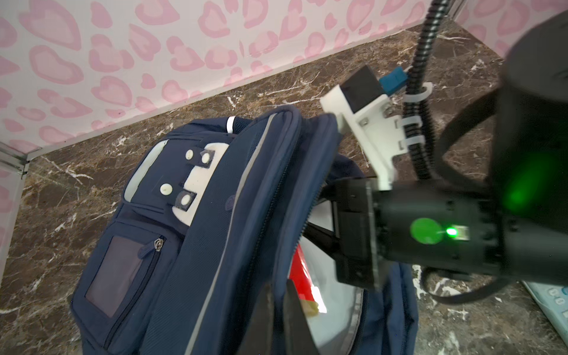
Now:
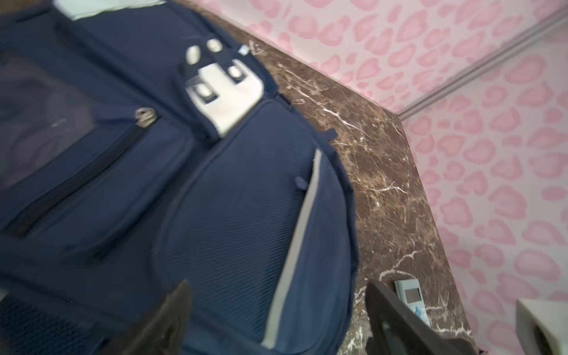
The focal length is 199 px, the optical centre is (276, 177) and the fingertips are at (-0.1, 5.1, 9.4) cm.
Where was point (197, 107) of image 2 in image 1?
[179, 219]
